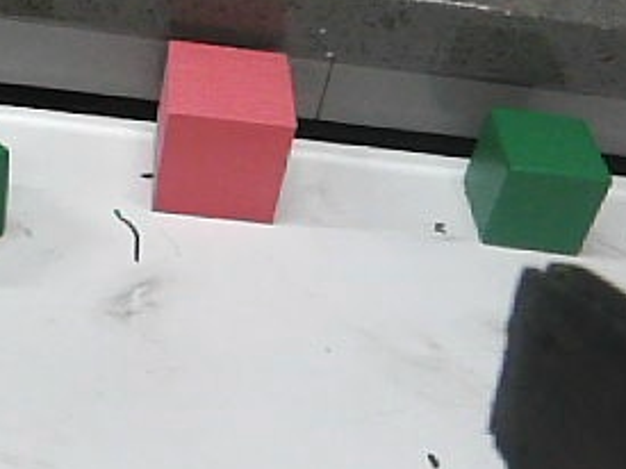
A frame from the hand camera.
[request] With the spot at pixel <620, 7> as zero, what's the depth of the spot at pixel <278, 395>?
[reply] -11 cm.
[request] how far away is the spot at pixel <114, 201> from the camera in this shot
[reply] 53 cm.
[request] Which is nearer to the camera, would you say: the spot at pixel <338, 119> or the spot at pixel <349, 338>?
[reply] The spot at pixel <349, 338>.
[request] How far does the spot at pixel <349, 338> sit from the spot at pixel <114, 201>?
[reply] 13 cm.
